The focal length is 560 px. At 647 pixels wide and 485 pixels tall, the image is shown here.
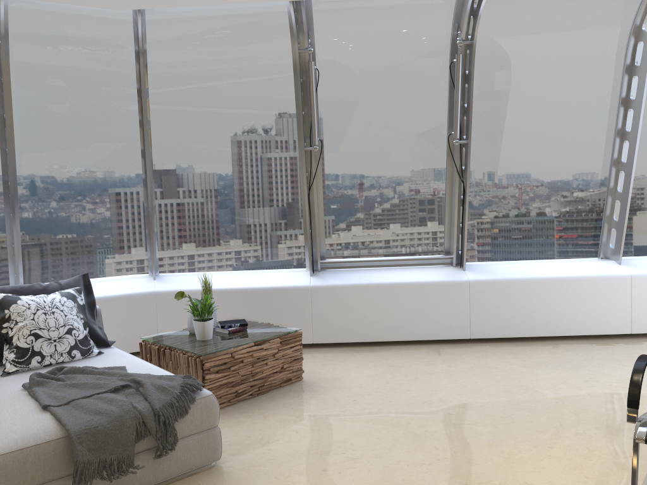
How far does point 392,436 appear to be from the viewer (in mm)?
3420

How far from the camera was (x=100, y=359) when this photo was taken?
373 cm

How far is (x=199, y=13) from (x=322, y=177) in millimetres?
1883

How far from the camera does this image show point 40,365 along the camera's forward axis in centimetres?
355

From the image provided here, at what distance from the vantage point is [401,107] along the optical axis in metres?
5.38

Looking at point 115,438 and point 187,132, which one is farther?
point 187,132

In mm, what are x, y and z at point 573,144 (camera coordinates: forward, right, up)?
(5471, 2440, 953)

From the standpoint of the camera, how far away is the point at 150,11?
16.0ft

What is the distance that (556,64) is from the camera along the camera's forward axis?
205 inches

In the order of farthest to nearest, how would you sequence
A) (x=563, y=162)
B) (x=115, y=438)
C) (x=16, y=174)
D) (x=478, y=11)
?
(x=563, y=162) > (x=16, y=174) > (x=478, y=11) > (x=115, y=438)

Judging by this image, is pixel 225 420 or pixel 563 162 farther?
pixel 563 162

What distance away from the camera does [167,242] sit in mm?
5933

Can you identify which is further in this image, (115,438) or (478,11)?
(478,11)

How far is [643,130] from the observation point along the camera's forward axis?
5.41 meters

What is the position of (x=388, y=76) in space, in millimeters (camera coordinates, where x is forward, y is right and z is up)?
(5289, 611, 1571)

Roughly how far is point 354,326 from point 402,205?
1.33m

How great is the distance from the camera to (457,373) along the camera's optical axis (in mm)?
4579

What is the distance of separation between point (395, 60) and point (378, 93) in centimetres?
34

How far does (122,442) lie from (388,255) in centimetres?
374

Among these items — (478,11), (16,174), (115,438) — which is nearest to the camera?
(115,438)

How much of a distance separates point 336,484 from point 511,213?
3.74m

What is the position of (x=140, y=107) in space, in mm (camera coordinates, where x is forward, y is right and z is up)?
(5408, -1765, 1302)

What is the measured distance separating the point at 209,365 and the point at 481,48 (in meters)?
3.69
